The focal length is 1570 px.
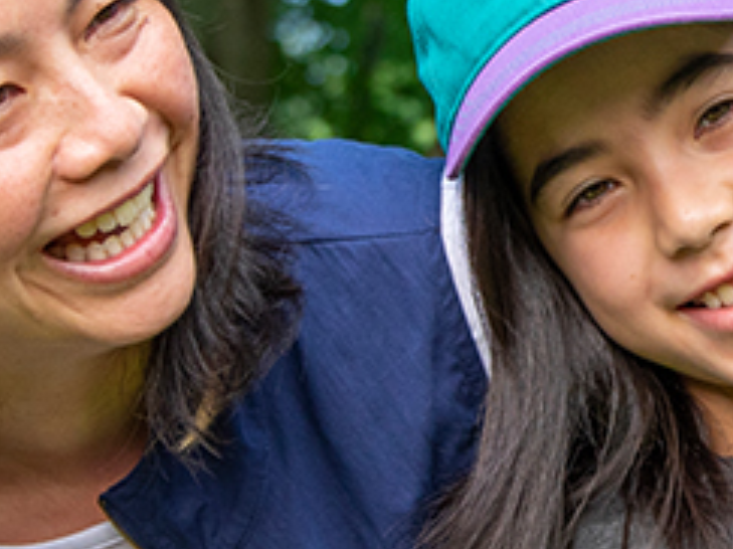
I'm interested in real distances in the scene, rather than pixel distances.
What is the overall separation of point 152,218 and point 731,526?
692 mm

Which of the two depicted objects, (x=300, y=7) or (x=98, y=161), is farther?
(x=300, y=7)

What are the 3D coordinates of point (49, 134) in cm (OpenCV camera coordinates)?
(-31, -14, 152)

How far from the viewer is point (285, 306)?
190 cm

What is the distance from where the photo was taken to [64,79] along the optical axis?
1529 millimetres

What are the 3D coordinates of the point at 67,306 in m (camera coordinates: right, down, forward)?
(-0.31, 0.03, 1.61)

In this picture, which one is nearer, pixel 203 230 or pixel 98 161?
pixel 98 161

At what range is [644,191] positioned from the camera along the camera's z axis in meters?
1.62

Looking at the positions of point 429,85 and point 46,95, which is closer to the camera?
point 46,95

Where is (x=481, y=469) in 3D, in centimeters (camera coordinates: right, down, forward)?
(12, 21, 172)

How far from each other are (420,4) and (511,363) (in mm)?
430

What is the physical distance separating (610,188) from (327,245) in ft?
1.44

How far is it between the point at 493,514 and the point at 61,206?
0.56 m

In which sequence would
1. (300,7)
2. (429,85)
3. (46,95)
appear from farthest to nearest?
(300,7) > (429,85) > (46,95)

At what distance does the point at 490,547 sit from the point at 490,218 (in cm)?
36

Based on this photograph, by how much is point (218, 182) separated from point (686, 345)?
22.9 inches

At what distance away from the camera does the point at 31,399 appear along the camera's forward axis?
1825 mm

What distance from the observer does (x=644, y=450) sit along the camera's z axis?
5.68 ft

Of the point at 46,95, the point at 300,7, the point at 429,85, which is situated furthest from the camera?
the point at 300,7

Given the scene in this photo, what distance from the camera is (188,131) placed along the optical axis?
1747 mm

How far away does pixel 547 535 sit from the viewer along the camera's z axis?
5.47 feet

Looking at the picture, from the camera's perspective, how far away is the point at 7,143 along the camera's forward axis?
151 cm

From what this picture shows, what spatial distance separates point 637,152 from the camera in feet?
5.28
